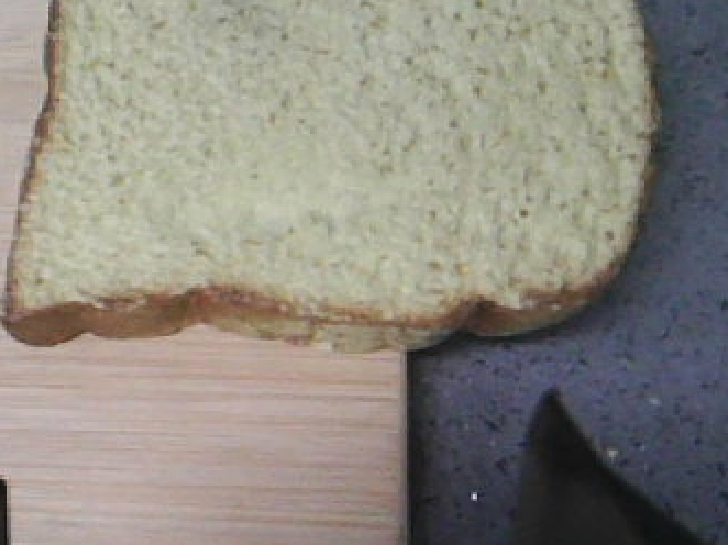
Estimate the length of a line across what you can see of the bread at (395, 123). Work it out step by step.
Actual size ≈ 13.8 cm
Edge pixels: (41, 118), (655, 128)
Apparent size = sqrt((655 - 41)^2 + (128 - 118)^2) = 614 px
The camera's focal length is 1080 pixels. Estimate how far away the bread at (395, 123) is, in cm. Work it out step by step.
Distance = focal length * actual size / apparent size = 1080 * 13.8 / 614 = 24.3 cm
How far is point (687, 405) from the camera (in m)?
0.244
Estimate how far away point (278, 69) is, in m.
0.251
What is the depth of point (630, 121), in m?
0.238
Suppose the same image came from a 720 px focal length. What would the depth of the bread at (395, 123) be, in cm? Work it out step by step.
Distance = focal length * actual size / apparent size = 720 * 13.8 / 614 = 16.2 cm
